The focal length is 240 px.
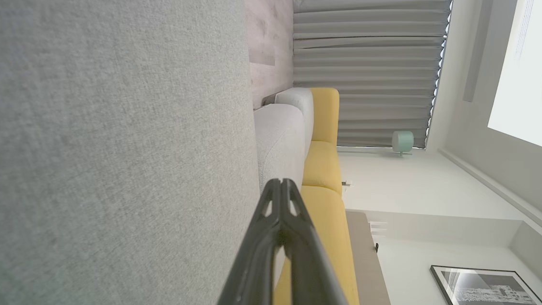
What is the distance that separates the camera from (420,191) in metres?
2.201

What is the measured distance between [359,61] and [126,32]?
3.566 meters

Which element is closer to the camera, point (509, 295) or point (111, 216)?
point (111, 216)

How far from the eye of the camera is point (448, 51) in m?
2.955

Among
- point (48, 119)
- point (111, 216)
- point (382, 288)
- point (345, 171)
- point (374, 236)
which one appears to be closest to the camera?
point (48, 119)

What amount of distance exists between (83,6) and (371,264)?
162.7 cm

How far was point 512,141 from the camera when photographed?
2.106 m

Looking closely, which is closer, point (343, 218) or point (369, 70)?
point (343, 218)

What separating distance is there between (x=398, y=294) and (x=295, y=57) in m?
3.023

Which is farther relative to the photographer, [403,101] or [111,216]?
[403,101]

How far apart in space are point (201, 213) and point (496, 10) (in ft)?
12.303

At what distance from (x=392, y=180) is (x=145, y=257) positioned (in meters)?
2.696

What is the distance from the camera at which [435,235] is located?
1863 mm

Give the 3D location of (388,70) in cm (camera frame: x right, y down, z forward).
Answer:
(160.6, -111.7, 320.3)

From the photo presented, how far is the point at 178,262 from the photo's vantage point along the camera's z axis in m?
0.173

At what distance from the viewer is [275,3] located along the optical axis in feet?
7.064

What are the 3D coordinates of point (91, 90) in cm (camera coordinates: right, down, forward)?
(-8.4, -2.9, 11.2)

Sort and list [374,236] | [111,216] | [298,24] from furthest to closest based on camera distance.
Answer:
[298,24], [374,236], [111,216]

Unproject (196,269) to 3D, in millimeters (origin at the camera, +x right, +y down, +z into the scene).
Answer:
(-64, 100, 195)

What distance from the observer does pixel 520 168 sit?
6.509 ft

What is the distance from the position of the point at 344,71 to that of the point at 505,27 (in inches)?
68.54

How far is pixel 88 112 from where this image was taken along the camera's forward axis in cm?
11.0

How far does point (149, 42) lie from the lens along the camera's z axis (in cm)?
14.8
